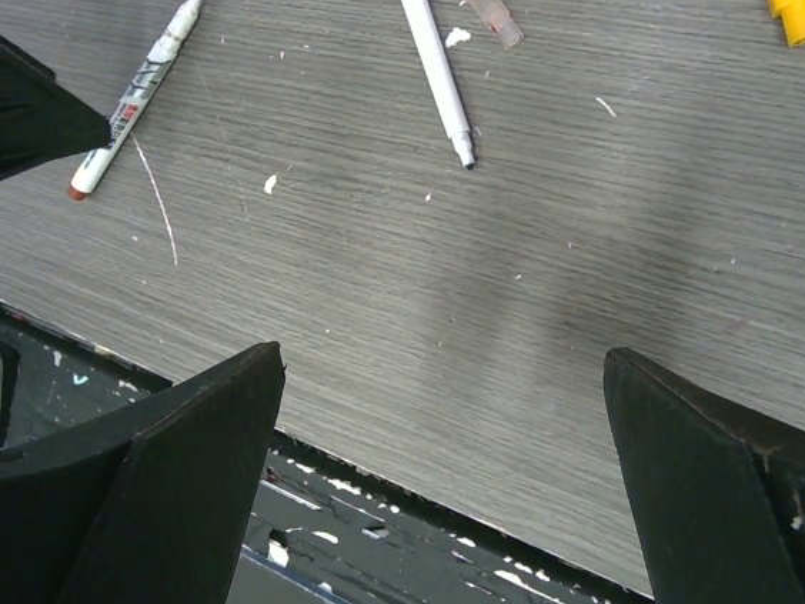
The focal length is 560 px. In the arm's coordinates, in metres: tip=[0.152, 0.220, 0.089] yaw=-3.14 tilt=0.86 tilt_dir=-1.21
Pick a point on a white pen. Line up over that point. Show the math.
White pen: pixel (166, 49)
Going straight down, the gripper lands at: (520, 319)
Offset right in the image ≈ -0.171 m
Offset up in the image ≈ 0.122 m
Image right, in the arm's axes = (cos(yaw), sin(yaw)) = (cos(-3.14), sin(-3.14)) = (-1.000, -0.002)
Image up, in the arm's axes = (-sin(yaw), cos(yaw)) = (0.002, -1.000)
Move = offset right × image right + offset up × image up = -0.171 × (-1.000, -0.002) + 0.122 × (0.002, -1.000) = (0.171, -0.122) m
New position = tip + move = (0.152, 0.220) + (0.171, -0.122) = (0.323, 0.098) m
Length of the move = √(0.171² + (-0.122)²) = 0.210 m
Lined up to begin with (within 0.02 m)? 0.210 ≥ 0.02, so no
